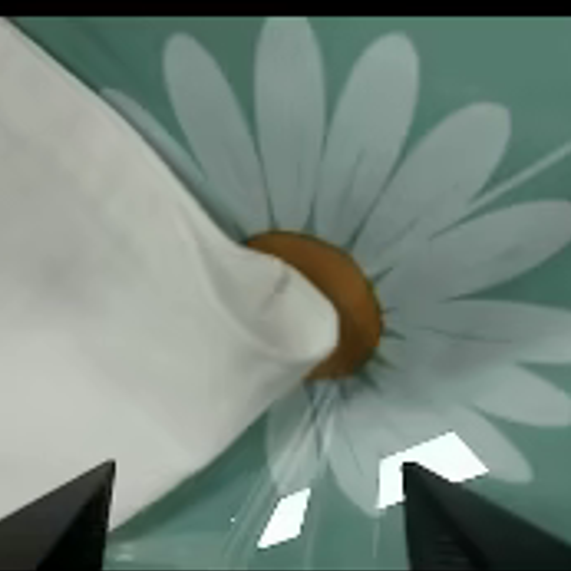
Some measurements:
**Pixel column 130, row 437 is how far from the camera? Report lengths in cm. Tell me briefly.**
About 24.1 cm.

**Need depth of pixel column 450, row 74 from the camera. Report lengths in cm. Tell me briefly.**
14.4 cm, roughly.

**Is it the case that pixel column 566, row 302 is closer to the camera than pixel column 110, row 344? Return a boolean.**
true

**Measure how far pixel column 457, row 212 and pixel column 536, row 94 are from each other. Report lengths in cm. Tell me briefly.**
That's roughly 2.8 cm.

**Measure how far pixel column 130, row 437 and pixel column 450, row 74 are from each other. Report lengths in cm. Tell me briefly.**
About 15.4 cm.

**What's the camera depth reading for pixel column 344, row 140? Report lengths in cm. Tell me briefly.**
Looks like 15.8 cm.

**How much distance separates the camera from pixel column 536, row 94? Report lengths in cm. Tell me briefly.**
Somewhere near 14.0 cm.

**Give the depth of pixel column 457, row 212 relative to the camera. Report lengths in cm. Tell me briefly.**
Approximately 15.8 cm.

